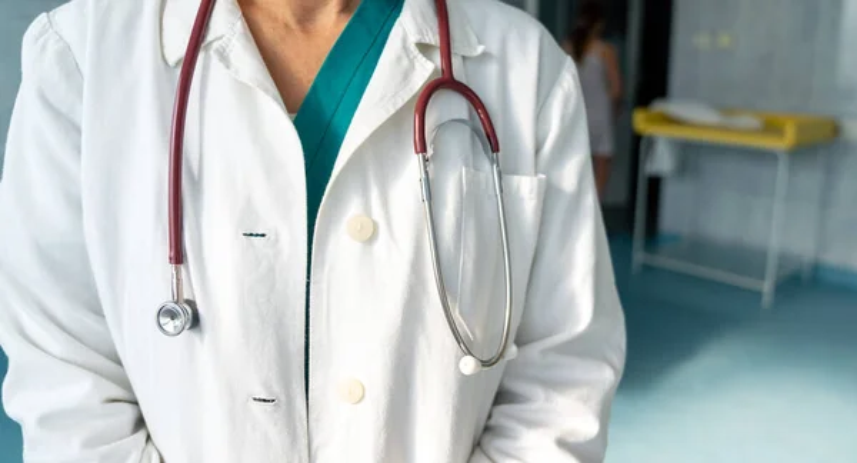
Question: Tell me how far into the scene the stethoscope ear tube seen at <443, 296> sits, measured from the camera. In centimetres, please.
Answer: 95.6 centimeters or so.

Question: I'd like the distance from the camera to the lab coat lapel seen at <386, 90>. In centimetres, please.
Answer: Depth: 98.9 centimeters.

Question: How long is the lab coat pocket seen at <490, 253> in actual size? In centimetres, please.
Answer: Estimated 14.1 centimeters.

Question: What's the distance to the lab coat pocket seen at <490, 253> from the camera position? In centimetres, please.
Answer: Estimated at 99.9 centimeters.

